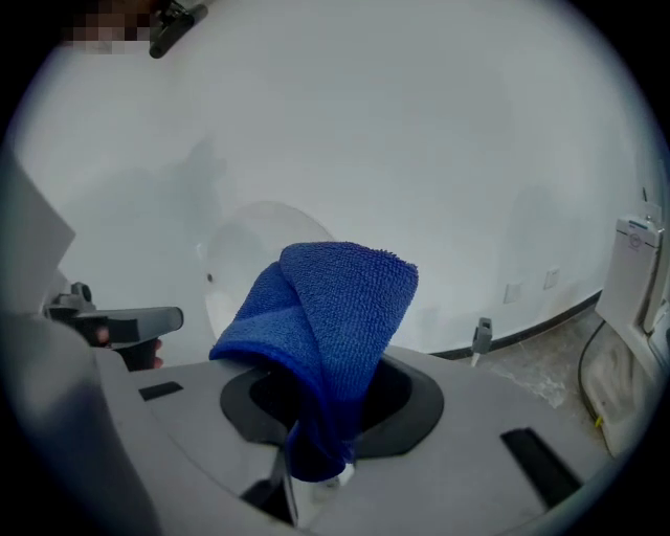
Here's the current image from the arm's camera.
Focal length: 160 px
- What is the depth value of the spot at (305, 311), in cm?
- 8.5 cm
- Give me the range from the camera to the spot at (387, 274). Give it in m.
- 0.076 m
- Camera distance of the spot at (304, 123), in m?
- 0.390 m
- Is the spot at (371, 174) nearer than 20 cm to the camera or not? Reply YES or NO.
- NO
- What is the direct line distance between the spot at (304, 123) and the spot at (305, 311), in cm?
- 56.7 cm
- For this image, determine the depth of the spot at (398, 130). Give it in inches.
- 13.7 in
